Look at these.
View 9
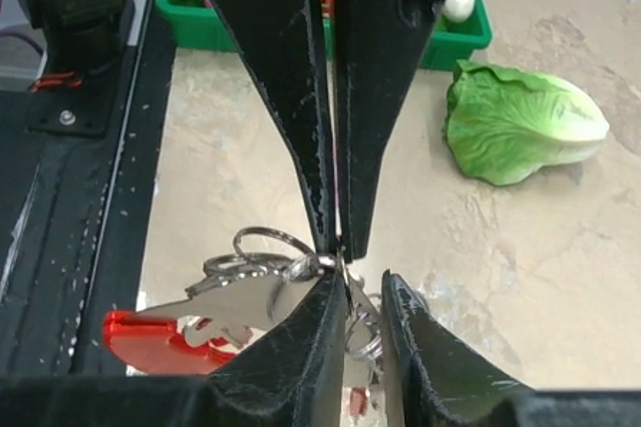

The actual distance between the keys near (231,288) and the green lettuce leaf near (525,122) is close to 47.6 centimeters.
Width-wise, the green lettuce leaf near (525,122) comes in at 11.6 centimeters.
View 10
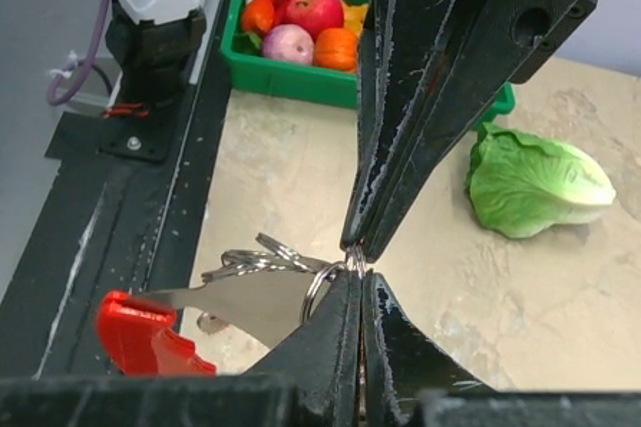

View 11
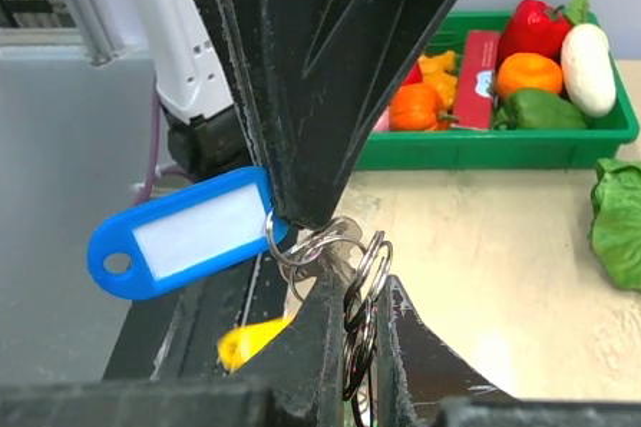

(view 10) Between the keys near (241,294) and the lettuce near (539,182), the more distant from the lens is the lettuce.
